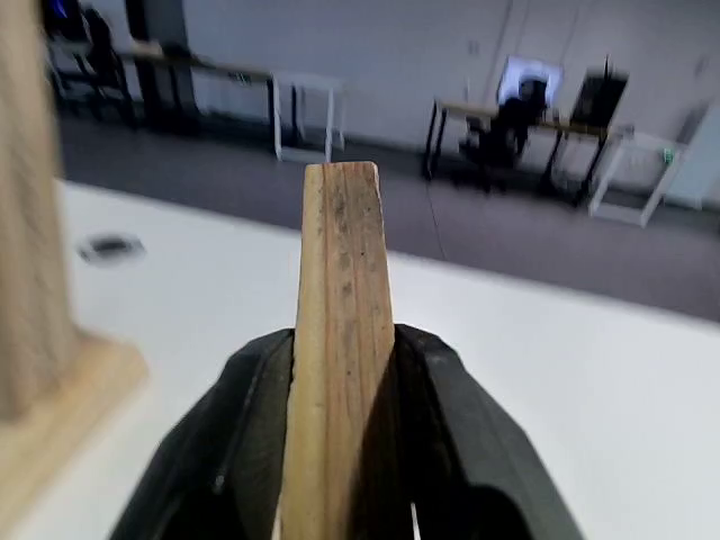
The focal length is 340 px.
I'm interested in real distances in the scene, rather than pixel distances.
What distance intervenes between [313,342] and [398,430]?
0.029 m

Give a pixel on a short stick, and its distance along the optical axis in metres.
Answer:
(340,293), 0.096 metres

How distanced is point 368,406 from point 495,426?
0.028 m

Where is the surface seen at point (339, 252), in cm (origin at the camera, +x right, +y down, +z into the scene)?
(-0.5, -1.3, 10.6)

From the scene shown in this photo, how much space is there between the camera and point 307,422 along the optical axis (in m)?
0.075

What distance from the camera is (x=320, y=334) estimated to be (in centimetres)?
8.8

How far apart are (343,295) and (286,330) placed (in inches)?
0.74

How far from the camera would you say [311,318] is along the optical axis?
91 mm

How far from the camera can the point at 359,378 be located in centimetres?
8.1

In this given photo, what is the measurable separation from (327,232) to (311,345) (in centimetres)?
4.3

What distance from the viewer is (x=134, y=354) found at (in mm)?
220

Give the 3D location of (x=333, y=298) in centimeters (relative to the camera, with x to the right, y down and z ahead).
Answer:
(-0.6, 0.1, 9.5)

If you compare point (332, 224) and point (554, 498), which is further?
point (332, 224)

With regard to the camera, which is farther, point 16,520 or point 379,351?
point 16,520

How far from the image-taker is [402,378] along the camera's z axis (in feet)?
0.273

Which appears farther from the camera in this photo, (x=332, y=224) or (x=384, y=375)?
(x=332, y=224)

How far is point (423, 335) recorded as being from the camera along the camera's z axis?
3.28 inches

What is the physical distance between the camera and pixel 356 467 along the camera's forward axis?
7.2cm
